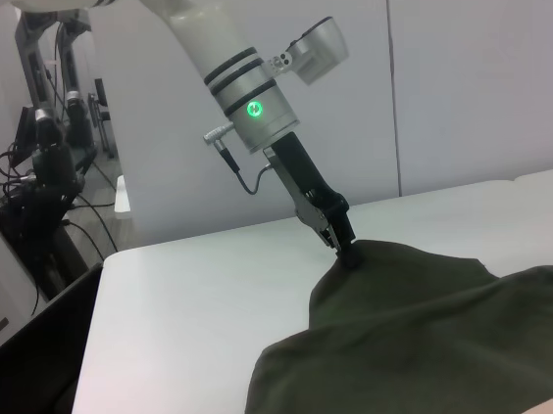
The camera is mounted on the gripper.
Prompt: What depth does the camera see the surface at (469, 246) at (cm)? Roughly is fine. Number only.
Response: 67

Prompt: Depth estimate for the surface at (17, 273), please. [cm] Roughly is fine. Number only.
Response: 165

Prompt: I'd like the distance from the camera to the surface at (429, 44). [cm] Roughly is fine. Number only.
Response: 84

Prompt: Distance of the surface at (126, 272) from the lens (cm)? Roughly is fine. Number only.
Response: 74

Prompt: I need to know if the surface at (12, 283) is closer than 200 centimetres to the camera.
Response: Yes.

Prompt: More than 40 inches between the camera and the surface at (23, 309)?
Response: Yes.

